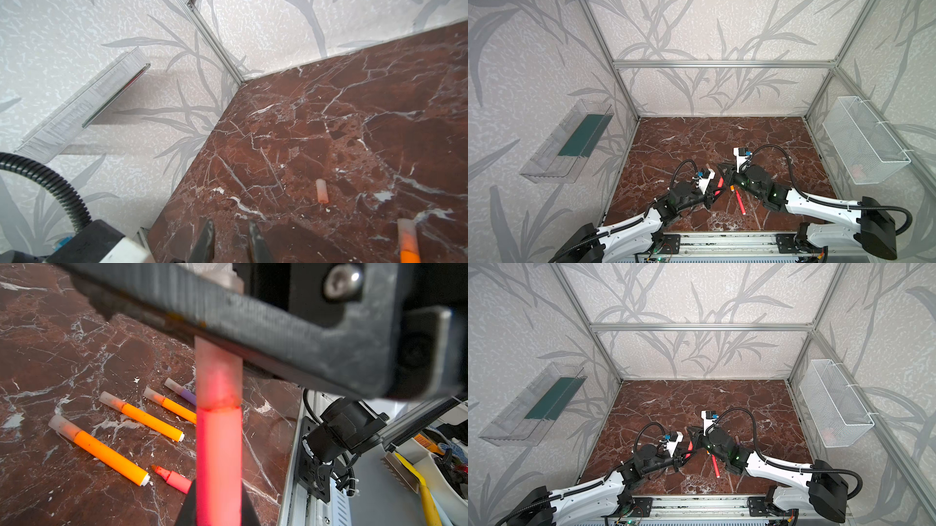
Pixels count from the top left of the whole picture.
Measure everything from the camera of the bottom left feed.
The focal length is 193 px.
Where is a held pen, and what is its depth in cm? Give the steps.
Location: (218, 448)
Edge pixels: (196, 444), (242, 444)
Size in pixels = 242 − 196 = 46 px
True size ≈ 1.5 cm
Depth = focal length × true size ÷ size in pixels = 193 × 1.5 ÷ 46 = 6.3 cm
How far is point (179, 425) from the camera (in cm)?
31.9
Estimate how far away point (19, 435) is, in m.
0.21
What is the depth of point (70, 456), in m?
0.22
